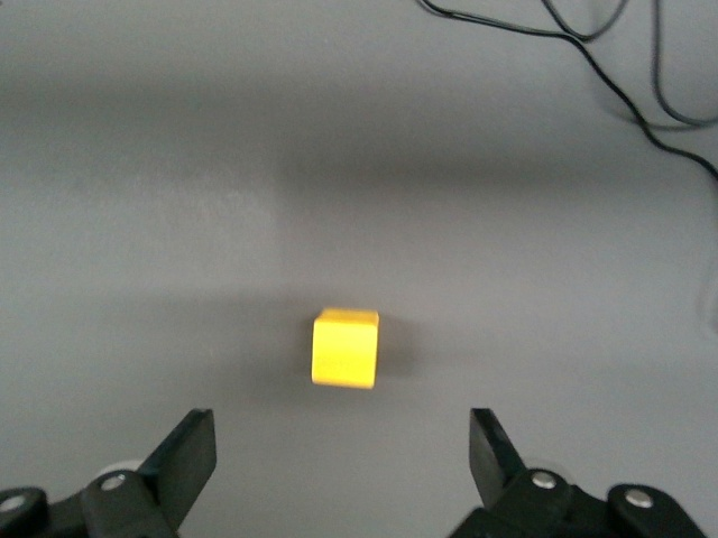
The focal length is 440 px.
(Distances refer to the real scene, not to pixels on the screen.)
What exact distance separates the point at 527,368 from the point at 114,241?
0.394 meters

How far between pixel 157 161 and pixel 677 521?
1.365 ft

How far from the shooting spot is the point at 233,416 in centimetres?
41.1

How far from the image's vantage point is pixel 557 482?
0.334 feet

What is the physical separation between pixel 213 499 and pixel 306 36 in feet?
1.440

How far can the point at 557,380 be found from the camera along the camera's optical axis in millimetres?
387

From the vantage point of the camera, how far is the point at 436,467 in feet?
1.325

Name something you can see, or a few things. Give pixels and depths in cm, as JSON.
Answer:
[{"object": "block", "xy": [344, 349], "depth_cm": 34.1}]

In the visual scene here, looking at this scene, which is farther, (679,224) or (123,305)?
(123,305)

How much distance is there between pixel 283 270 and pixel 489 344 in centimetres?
19.6

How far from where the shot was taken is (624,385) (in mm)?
383

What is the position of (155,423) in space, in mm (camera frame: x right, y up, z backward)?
(-200, -148, -417)

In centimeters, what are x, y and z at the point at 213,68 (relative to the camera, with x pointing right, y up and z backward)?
(-12.9, 17.6, -37.5)

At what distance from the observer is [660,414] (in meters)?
0.384

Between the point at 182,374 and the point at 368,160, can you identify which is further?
the point at 182,374

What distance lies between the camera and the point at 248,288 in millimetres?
395

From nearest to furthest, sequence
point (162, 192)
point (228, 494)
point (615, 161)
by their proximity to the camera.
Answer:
point (615, 161), point (162, 192), point (228, 494)

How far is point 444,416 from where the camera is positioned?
1.304ft
